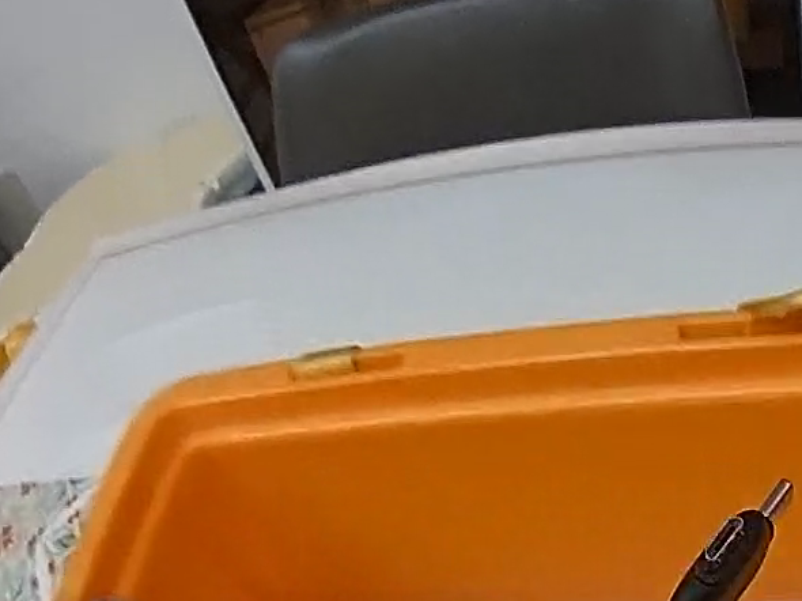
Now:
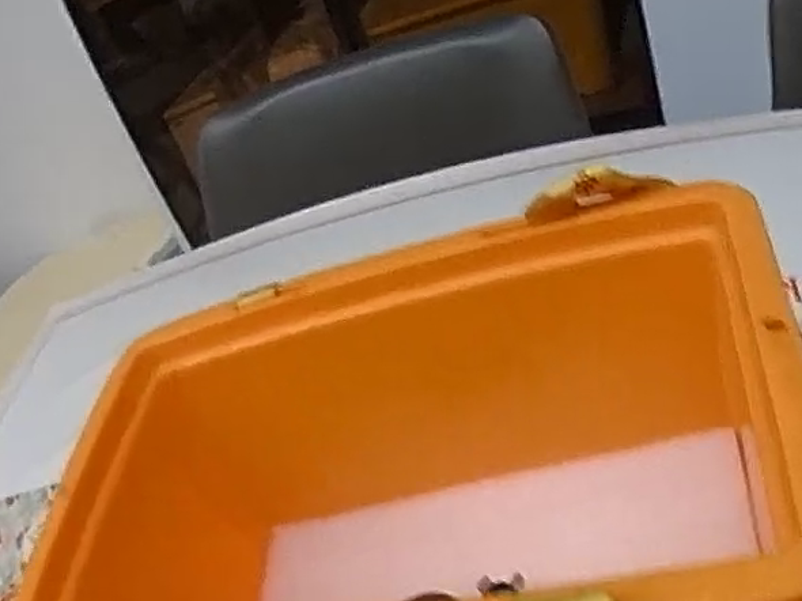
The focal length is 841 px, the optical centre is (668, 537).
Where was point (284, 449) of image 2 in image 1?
[357, 548]
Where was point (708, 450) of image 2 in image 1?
out of view
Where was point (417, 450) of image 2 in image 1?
[537, 572]
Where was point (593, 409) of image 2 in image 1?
[783, 558]
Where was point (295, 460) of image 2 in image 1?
[371, 561]
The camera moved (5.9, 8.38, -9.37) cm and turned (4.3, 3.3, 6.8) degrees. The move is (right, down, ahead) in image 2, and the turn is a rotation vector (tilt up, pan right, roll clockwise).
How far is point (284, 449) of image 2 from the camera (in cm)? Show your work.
Same point in image 1: (357, 548)
Lens distortion: too large to triangulate
Estimated depth ≈ 37.9 cm
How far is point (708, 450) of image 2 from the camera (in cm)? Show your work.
Same point in image 1: out of view, so can't triangulate
Estimated depth ≈ 39.8 cm
